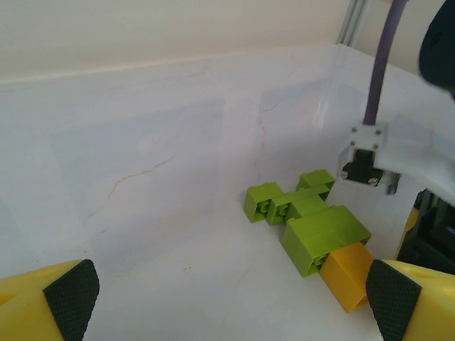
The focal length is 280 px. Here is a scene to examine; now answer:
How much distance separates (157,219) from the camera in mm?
270

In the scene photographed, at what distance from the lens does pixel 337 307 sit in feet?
0.726

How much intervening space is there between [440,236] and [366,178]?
53 mm

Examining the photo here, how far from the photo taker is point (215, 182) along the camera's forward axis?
316 mm

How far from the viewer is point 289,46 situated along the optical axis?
0.742 meters

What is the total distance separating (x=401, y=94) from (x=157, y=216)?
543mm

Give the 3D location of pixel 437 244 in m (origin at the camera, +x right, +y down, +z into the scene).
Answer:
(0.117, 0.042, 0.154)

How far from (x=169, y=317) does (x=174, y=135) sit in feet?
0.769

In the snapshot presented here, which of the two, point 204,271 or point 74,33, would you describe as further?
point 74,33

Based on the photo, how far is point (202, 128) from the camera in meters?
0.395

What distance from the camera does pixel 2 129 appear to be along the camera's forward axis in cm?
35.1

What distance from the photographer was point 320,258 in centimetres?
22.2

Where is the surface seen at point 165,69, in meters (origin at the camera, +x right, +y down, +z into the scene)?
(-0.121, -0.195, 0.538)

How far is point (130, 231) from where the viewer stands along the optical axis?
0.841 ft

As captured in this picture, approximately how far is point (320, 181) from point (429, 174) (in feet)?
0.421

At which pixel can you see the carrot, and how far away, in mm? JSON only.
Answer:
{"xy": [347, 274], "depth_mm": 211}

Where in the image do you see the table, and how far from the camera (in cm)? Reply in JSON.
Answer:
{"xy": [142, 177], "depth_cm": 31.0}

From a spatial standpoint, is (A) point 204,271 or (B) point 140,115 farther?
(B) point 140,115

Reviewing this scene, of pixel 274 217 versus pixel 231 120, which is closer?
pixel 274 217
